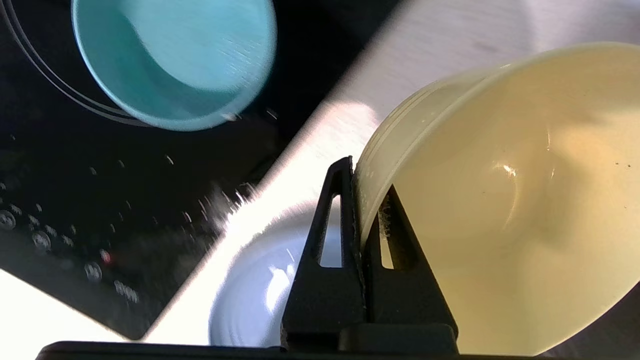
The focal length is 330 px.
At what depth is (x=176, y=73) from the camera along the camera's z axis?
237mm

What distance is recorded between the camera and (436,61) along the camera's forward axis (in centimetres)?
26.2

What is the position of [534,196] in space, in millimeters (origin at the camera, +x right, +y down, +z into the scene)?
(102, 6, 155)

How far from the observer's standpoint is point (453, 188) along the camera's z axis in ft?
0.509

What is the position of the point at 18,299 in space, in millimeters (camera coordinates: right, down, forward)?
(-258, 99, 275)

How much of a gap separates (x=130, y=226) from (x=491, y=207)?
265mm

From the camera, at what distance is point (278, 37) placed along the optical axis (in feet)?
0.804

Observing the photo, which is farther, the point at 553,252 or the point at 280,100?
the point at 280,100

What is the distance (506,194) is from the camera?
0.158 m

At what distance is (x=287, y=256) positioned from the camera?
0.275 metres

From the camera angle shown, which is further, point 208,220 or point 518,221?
point 208,220

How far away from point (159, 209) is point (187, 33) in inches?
5.43

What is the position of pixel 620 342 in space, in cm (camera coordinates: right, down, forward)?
(30.3, 16.1, 32.8)

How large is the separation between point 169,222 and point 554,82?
0.268 m

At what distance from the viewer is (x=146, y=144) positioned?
252 millimetres

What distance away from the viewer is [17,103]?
0.239 metres

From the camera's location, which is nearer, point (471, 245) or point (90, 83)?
point (471, 245)

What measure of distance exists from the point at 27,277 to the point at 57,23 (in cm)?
20.6

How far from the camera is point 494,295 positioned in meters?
0.150

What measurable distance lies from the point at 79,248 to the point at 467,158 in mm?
300

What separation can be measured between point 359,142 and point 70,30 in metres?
0.229
